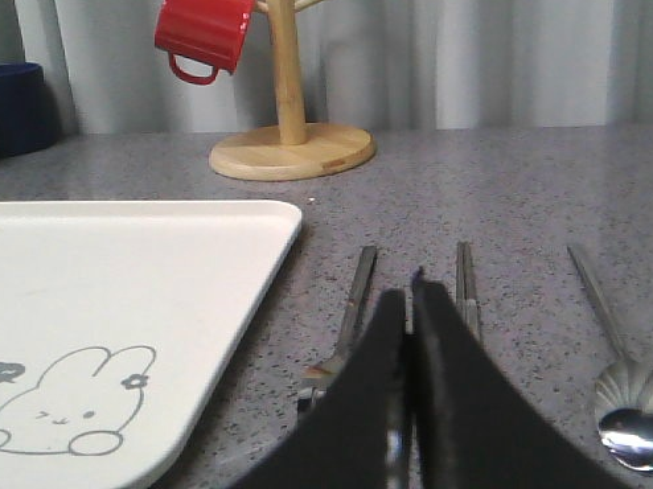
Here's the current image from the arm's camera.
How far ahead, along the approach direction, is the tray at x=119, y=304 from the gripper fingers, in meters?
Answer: 0.204
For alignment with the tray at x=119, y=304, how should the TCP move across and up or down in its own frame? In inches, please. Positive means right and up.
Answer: [-6.2, -5.0]
